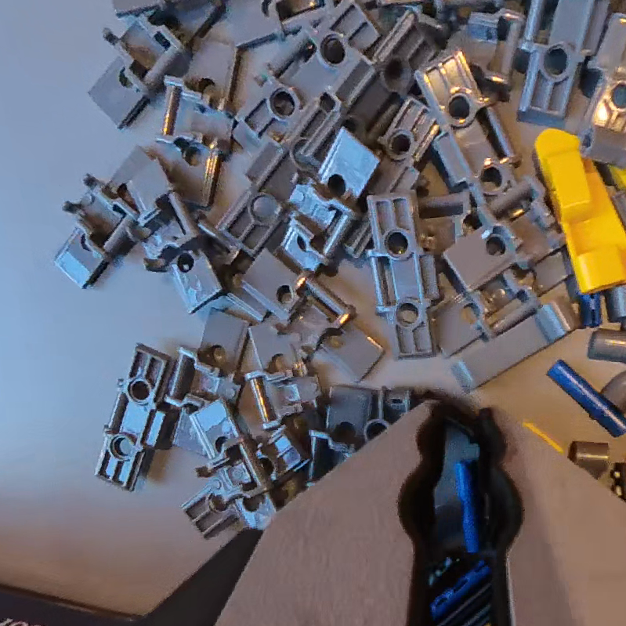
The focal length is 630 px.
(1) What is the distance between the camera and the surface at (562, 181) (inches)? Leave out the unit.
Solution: 5.6
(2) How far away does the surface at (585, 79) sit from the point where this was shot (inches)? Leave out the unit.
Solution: 6.0
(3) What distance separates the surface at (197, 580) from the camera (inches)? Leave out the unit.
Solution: 3.4
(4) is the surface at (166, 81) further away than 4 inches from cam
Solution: yes
